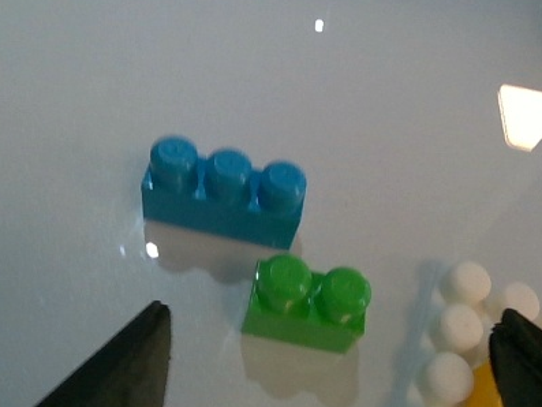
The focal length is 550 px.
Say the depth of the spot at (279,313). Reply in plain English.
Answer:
The distance from the camera to the spot at (279,313) is 11.0 inches.
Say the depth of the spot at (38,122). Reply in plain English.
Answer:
The distance from the camera to the spot at (38,122) is 15.2 inches.
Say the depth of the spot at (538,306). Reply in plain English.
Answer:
The distance from the camera to the spot at (538,306) is 12.8 inches.
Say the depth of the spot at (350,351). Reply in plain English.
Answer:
The distance from the camera to the spot at (350,351) is 12.5 inches.
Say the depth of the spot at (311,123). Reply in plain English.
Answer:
The distance from the camera to the spot at (311,123) is 16.7 inches.
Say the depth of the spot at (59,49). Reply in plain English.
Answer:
The distance from the camera to the spot at (59,49) is 17.0 inches.
